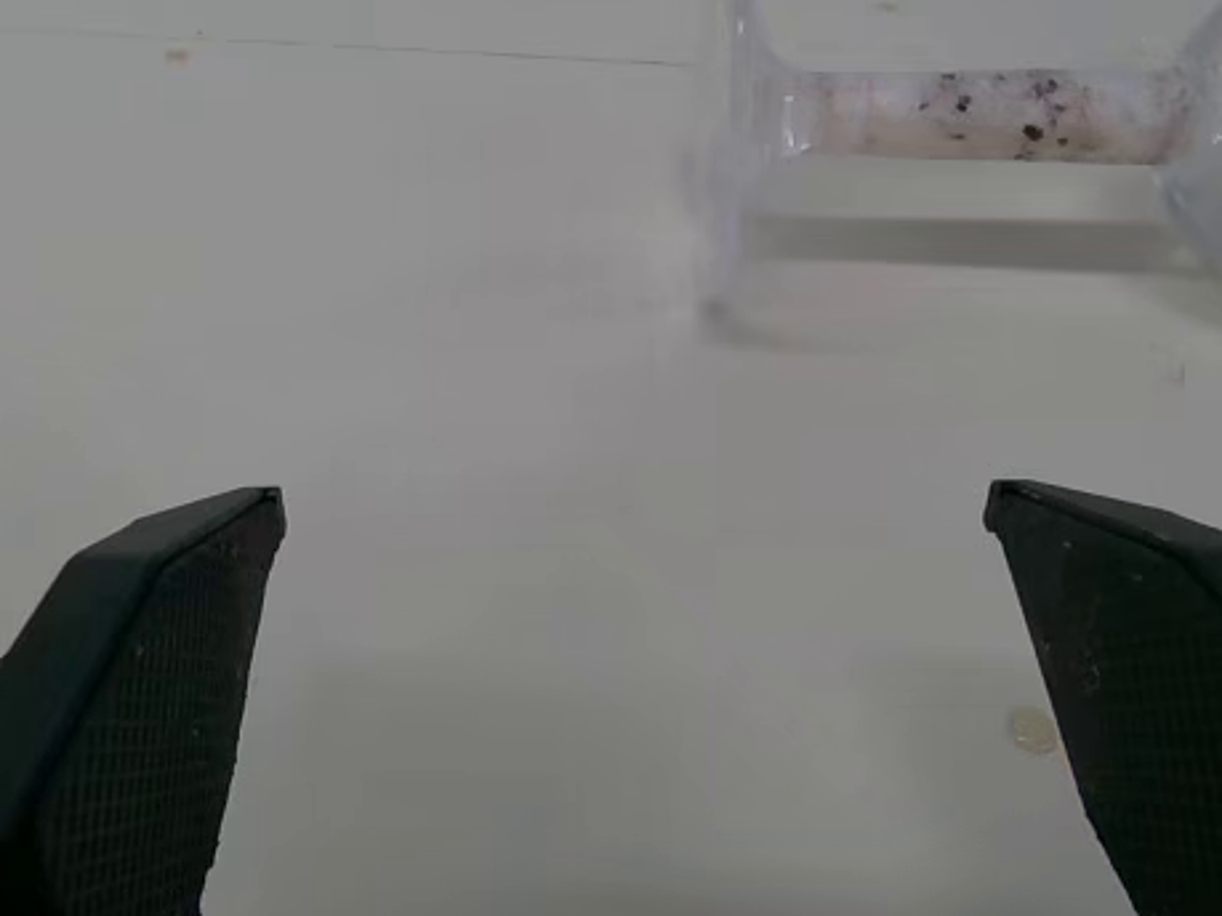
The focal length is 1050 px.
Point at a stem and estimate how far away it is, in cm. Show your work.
Location: (1034, 115)
Opposite edges: (789, 117), (1183, 117)
Size in pixels = 1183 − 789 = 394 px
Actual size ≈ 6.7 cm
Distance = focal length × actual size ÷ size in pixels = 1050 × 6.7 ÷ 394 = 17.9 cm
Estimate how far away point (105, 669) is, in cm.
6.6
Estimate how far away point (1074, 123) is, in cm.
18.6
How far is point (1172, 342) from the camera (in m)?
0.20
